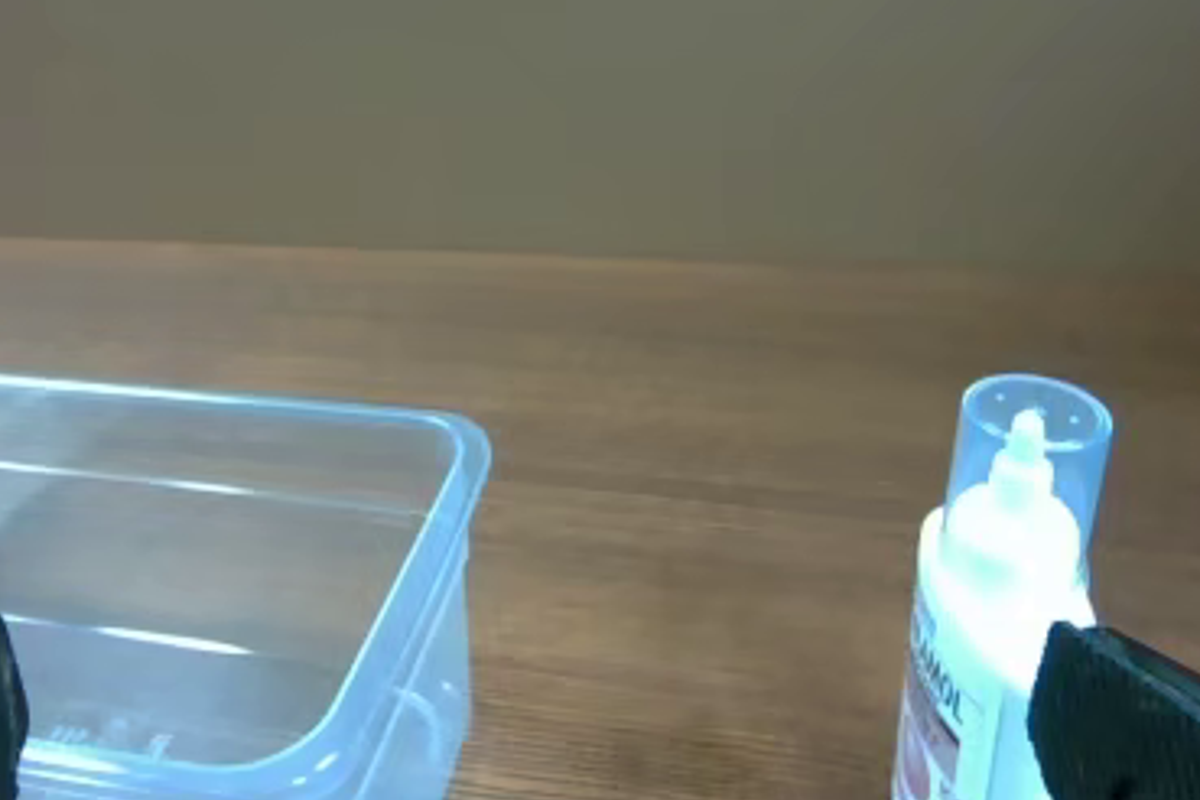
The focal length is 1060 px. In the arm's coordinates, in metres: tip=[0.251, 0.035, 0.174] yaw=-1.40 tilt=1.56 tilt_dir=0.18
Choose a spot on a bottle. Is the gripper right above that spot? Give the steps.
Bottle: pixel (1009, 528)
Spot straight below the gripper: below the image
Error right in the image ≈ 0.092 m
Error up in the image ≈ 0.110 m
Image right, in the arm's axes = (cos(yaw), sin(yaw)) = (cos(-1.40), sin(-1.40)) = (0.170, -0.985)
Image up, in the arm's axes = (-sin(yaw), cos(yaw)) = (0.985, 0.170)
Move = error right × image right + error up × image up = 0.092 × (0.170, -0.985) + 0.110 × (0.985, 0.170) = (0.124, -0.072) m
New position = tip + move = (0.251, 0.035) + (0.124, -0.072) = (0.375, -0.037) m
Distance to move = √(0.124² + (-0.072)²) = 0.143 m
Lined up (within 0.02 m)? 0.143 ≥ 0.02, so no
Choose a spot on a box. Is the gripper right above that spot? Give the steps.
Box: pixel (209, 541)
Spot straight below the gripper: below the image
Error right in the image ≈ -0.118 m
Error up in the image ≈ 0.198 m
Image right, in the arm's axes = (cos(yaw), sin(yaw)) = (cos(-1.40), sin(-1.40)) = (0.170, -0.985)
Image up, in the arm's axes = (-sin(yaw), cos(yaw)) = (0.985, 0.170)
Move = error right × image right + error up × image up = -0.118 × (0.170, -0.985) + 0.198 × (0.985, 0.170) = (0.175, 0.150) m
New position = tip + move = (0.251, 0.035) + (0.175, 0.150) = (0.426, 0.185) m
Distance to move = √(0.175² + 0.150²) = 0.230 m
Lined up (within 0.02 m)? 0.230 ≥ 0.02, so no
